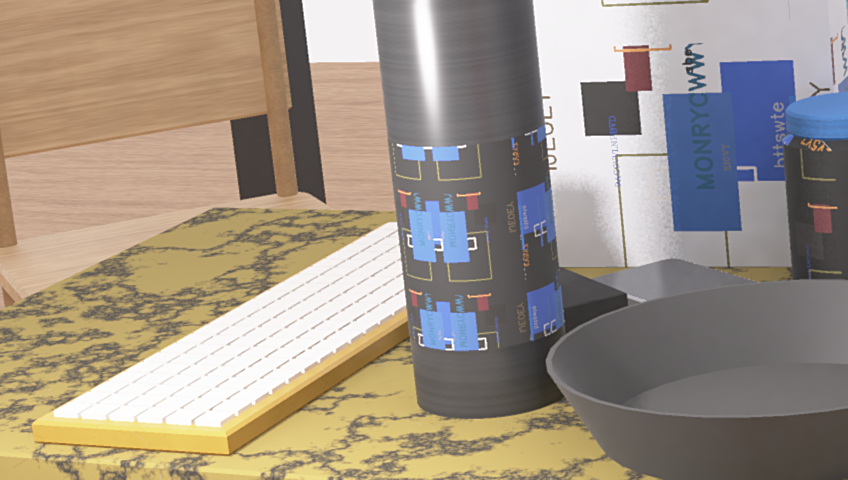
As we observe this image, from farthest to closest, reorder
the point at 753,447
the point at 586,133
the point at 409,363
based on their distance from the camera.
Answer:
the point at 586,133, the point at 409,363, the point at 753,447

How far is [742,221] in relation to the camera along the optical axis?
1676mm

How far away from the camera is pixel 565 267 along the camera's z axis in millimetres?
1730

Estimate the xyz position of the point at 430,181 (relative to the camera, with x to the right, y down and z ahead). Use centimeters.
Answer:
(0.4, -3.2, 141.1)

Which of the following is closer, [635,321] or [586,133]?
[635,321]

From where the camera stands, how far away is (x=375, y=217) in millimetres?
1926

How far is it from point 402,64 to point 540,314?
6.27 inches

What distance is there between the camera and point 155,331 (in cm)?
168.5

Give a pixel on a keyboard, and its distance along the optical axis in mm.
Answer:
(249, 360), 1538 mm

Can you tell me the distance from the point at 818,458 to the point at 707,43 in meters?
0.445

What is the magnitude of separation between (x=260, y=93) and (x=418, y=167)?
6.644 feet

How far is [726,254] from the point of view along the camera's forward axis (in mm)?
1686

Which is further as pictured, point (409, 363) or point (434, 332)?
point (409, 363)

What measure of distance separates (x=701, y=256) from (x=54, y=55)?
1.772 metres

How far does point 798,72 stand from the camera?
1.635 metres

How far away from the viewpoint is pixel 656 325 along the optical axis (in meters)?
1.463

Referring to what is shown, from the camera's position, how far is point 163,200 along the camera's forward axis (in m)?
5.607

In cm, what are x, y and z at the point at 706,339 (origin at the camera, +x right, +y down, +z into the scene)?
(16.0, 5.6, 146.9)
